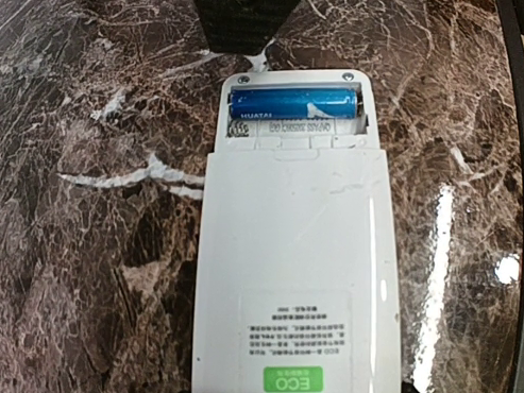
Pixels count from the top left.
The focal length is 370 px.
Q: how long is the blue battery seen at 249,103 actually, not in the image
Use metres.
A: That's around 0.042 metres.
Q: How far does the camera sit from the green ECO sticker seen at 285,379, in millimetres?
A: That's 84 millimetres.
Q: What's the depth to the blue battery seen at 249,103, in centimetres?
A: The blue battery seen at 249,103 sits about 11.8 centimetres away.
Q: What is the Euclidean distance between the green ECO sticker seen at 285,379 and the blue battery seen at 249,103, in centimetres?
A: They're about 8.6 centimetres apart.
